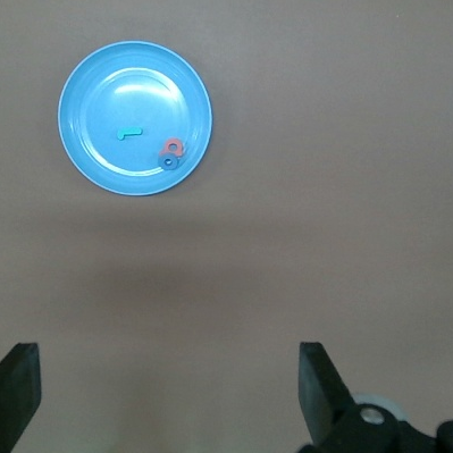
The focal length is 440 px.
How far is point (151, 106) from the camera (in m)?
0.582
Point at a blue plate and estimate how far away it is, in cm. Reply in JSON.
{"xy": [135, 117], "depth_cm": 58.3}
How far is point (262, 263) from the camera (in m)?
0.624
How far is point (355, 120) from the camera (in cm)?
59.9
